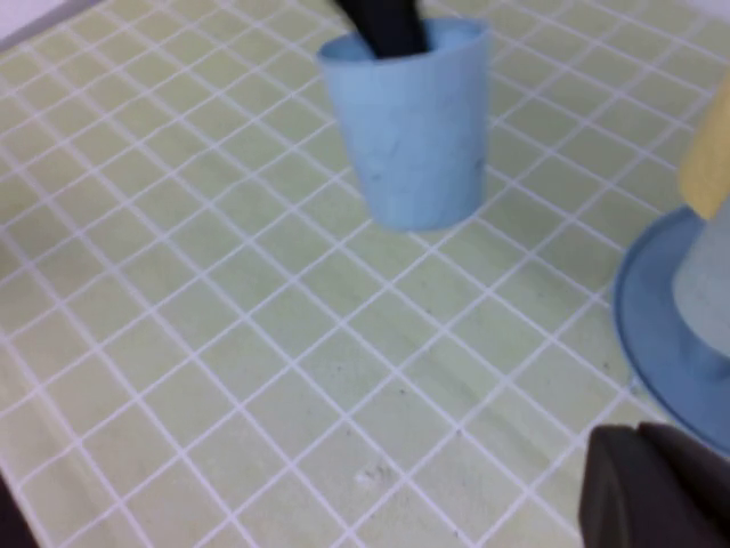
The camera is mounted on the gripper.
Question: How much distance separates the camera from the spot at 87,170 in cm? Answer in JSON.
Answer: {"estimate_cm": 57.9}

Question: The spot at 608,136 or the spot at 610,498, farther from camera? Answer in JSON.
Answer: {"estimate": "spot at 608,136"}

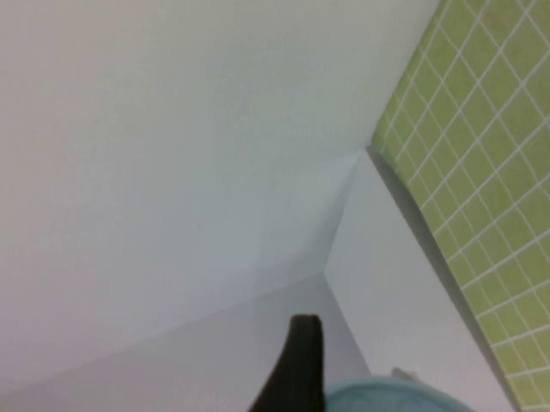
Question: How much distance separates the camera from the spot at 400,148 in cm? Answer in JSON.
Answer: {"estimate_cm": 66.4}

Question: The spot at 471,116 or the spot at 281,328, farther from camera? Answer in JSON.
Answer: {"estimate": "spot at 281,328"}

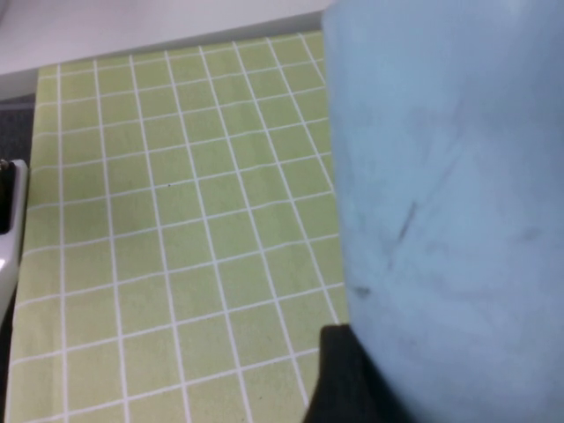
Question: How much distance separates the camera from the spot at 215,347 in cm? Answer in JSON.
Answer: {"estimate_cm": 43.0}

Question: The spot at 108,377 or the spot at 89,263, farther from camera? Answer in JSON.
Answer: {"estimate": "spot at 89,263"}

